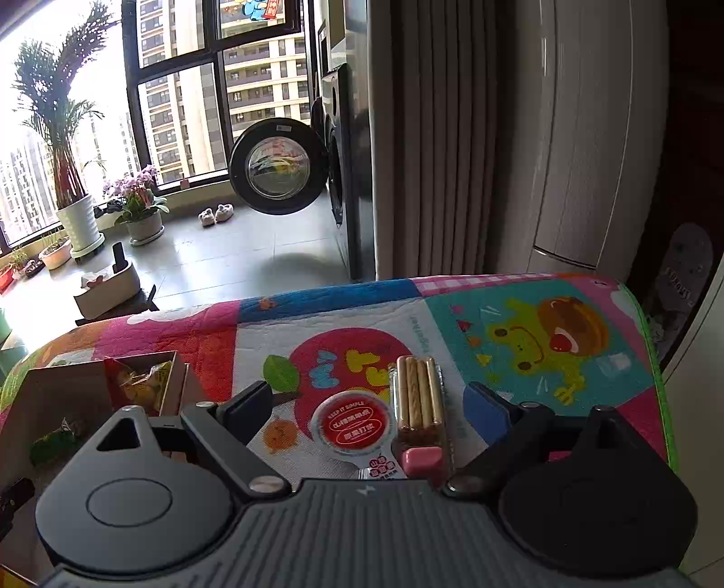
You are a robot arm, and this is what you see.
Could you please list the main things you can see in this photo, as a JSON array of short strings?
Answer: ["robot gripper", "colourful patterned mat", "open box", "pack of stick-shaped snacks", "item with a round red and white label", "small pink object", "potted plants", "washing machine", "curtain", "window", "pair of shoes"]
How far does the camera sit from the point at x=351, y=425? A rough figure will do. Answer in a sentence.
Answer: Along the camera's viewing axis, the point at x=351, y=425 is 229mm out.
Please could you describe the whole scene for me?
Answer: A dark gripper reaches over a surface covered with a colourful cartoon mat, where a few packaged items lie next to an open box. Behind it is a bright, tiled area with potted plants, a washing machine with its door open and large windows. Tall apartment buildings can be seen outside.
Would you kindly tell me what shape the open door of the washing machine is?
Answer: The open door is round.
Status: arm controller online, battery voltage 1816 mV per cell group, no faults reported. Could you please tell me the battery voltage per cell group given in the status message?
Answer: The reported battery voltage is 1816 mV per cell group.
Estimate the distance between the camera and the spot at x=181, y=366. A rough figure will do. Answer in a sentence.
Answer: The spot at x=181, y=366 has a depth from the camera of 221mm.
What's the distance to the biscuit-stick pack at x=419, y=403 from the camera position? A rough figure will do. Answer in a sentence.
Answer: Along the camera's viewing axis, the biscuit-stick pack at x=419, y=403 is 234mm out.
